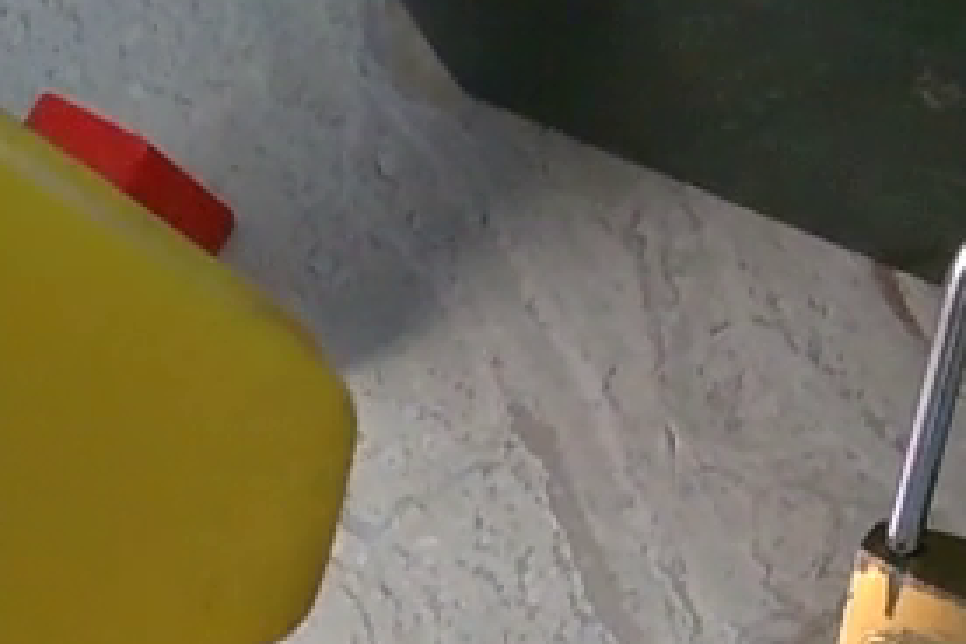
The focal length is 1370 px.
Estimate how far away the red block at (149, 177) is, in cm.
23.4
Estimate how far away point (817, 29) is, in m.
0.14
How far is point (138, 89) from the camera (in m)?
0.27
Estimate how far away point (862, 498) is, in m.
0.19
